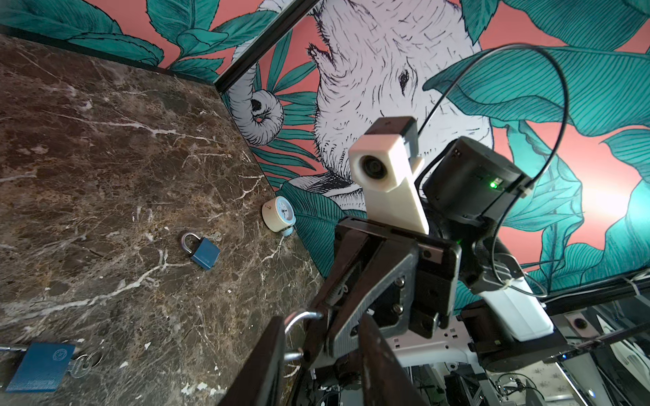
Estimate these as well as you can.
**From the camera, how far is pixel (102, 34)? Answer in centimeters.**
43.5

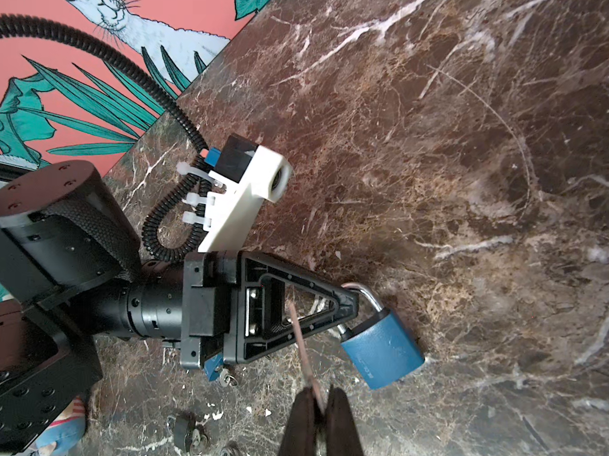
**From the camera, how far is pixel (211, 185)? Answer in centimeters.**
21.4

